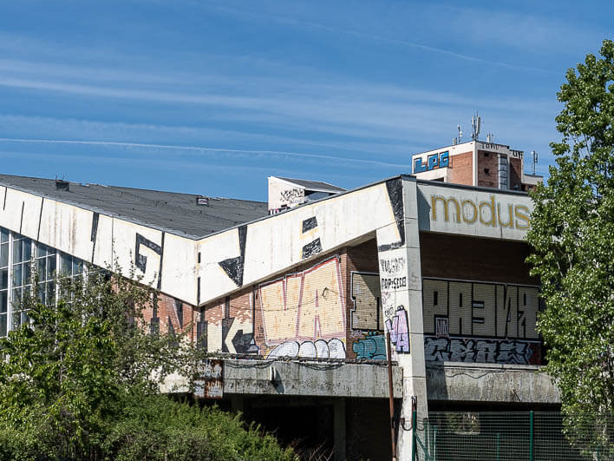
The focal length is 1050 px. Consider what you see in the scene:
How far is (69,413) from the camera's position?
24885mm

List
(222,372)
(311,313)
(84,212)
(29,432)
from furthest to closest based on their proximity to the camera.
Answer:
(84,212), (311,313), (222,372), (29,432)

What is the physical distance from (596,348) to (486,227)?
7372mm

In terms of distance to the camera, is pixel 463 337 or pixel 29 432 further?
pixel 463 337

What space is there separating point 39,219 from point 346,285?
18.4 meters

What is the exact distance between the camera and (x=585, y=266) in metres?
27.4

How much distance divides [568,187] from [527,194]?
14.5 feet

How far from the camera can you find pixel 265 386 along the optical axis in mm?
29995

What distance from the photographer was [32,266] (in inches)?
1582

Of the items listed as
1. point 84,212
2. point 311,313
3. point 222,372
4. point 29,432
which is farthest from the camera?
point 84,212

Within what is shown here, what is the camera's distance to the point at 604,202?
2735 centimetres

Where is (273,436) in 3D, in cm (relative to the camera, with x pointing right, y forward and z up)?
(-97, 3050, -599)

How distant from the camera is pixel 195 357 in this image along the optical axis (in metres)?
30.1

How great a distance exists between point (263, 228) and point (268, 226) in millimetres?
283

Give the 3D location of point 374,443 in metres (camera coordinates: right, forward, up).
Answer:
(2.20, 34.20, -6.96)

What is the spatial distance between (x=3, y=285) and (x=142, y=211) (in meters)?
7.34

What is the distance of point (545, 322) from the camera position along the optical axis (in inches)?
1104

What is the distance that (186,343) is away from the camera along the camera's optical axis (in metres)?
31.9

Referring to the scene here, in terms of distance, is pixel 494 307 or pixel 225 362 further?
pixel 494 307

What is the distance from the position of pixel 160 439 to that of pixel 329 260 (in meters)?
11.0

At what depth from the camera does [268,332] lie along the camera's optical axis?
3673 centimetres

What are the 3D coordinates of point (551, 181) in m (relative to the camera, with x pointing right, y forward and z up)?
(6.69, 28.64, 1.33)
